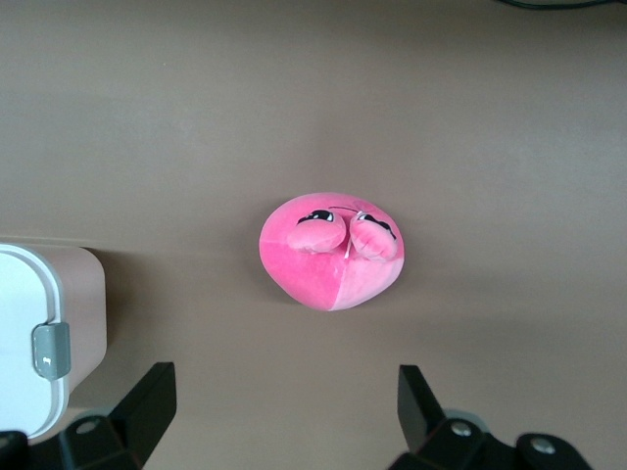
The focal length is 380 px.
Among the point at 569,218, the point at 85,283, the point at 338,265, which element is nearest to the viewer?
the point at 338,265

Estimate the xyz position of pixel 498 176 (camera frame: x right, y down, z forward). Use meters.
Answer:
(0.261, -0.086, 0.540)

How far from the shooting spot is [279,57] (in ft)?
1.73

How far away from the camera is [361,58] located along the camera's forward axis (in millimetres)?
524

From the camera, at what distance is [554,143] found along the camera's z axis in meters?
0.53

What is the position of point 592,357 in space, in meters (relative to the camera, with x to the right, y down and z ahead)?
(0.419, 0.184, 0.569)

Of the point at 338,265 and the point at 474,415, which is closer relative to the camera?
the point at 338,265

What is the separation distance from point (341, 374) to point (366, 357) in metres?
0.05

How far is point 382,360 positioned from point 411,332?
0.06 meters

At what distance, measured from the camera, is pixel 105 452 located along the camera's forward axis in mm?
95

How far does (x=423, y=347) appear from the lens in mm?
574

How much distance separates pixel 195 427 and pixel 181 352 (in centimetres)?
12.6

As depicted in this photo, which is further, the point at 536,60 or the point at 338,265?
the point at 536,60

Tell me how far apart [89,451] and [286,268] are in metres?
0.35

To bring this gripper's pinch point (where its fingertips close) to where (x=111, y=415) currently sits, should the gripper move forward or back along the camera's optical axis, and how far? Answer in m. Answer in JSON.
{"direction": "back", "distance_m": 0.051}

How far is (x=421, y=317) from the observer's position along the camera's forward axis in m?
0.57

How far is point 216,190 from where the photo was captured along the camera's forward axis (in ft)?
1.81

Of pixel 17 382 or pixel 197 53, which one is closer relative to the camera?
pixel 17 382

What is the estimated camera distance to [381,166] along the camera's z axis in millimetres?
542

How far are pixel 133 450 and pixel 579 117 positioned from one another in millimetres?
637

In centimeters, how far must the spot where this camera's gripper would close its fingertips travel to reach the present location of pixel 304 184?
40.7

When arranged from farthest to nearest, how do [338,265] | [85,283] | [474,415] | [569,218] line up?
[474,415]
[569,218]
[85,283]
[338,265]

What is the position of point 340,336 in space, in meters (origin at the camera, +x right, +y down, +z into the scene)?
(0.037, 0.151, 0.575)

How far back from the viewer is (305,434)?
0.60 m

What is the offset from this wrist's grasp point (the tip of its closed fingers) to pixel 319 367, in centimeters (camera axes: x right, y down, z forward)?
(1.7, 14.2, 41.8)

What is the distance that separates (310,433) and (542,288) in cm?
41.9

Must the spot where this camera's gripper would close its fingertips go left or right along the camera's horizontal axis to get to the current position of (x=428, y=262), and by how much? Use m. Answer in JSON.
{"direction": "right", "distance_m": 0.177}
